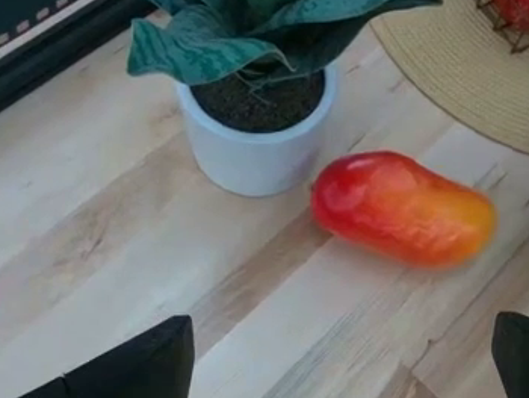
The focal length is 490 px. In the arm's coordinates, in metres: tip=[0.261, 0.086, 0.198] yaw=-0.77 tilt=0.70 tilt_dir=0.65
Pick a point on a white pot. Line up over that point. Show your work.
White pot: pixel (256, 164)
Where the gripper would land: (275, 394)
Gap right in the picture: about -0.018 m
Gap up in the picture: about 0.132 m
Picture right, in the arm's axes = (cos(yaw), sin(yaw)) = (cos(-0.77), sin(-0.77)) = (0.718, -0.696)
Picture up, in the arm's axes = (-sin(yaw), cos(yaw)) = (0.696, 0.718)
Move = gap right * picture right + gap up * picture up = -0.018 * (0.718, -0.696) + 0.132 * (0.696, 0.718) = (0.079, 0.107) m
New position = tip + move = (0.261, 0.086) + (0.079, 0.107) = (0.340, 0.193) m
Length of the move = sqrt(0.079^2 + 0.107^2) = 0.133 m
Lined up to begin with (within 0.02 m)? 0.133 >= 0.02, so no
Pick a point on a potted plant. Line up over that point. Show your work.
Potted plant: pixel (250, 123)
Where the gripper would land: (275, 394)
Gap right in the picture: about -0.023 m
Gap up in the picture: about 0.146 m
Picture right, in the arm's axes = (cos(yaw), sin(yaw)) = (cos(-0.77), sin(-0.77)) = (0.718, -0.696)
Picture up, in the arm's axes = (-sin(yaw), cos(yaw)) = (0.696, 0.718)
Move = gap right * picture right + gap up * picture up = -0.023 * (0.718, -0.696) + 0.146 * (0.696, 0.718) = (0.085, 0.121) m
New position = tip + move = (0.261, 0.086) + (0.085, 0.121) = (0.346, 0.207) m
Length of the move = sqrt(0.085^2 + 0.121^2) = 0.148 m
Lined up to begin with (within 0.02 m)? 0.148 >= 0.02, so no
